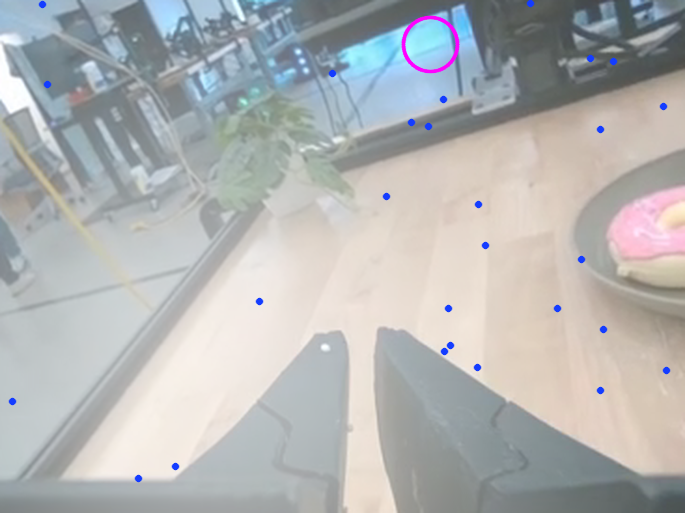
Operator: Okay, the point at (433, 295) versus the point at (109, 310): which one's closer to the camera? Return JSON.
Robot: {"value": "point at (433, 295)"}
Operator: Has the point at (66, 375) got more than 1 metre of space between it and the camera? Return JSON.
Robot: {"value": true}
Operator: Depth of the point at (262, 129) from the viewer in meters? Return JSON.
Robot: {"value_m": 0.733}
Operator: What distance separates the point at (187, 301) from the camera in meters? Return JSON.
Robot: {"value_m": 0.635}
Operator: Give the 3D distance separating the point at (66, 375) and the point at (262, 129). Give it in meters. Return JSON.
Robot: {"value_m": 2.220}
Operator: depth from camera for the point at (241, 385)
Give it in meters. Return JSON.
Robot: {"value_m": 0.458}
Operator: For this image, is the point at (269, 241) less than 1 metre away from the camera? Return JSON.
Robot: {"value": true}
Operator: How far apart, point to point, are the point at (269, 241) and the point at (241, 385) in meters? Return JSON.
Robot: {"value_m": 0.271}
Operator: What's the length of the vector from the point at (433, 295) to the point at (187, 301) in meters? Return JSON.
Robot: {"value_m": 0.288}
